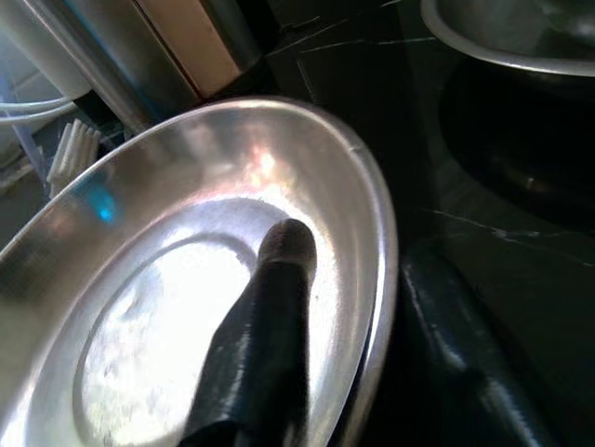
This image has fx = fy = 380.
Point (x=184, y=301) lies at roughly 6.1 inches from the camera.
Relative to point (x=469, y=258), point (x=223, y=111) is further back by 2.0 inches.
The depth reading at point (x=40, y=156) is 14.5 inches.
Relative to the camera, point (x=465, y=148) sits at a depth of 5.9 inches.
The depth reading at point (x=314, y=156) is 5.5 inches.
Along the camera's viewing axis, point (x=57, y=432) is 5.6 inches out.
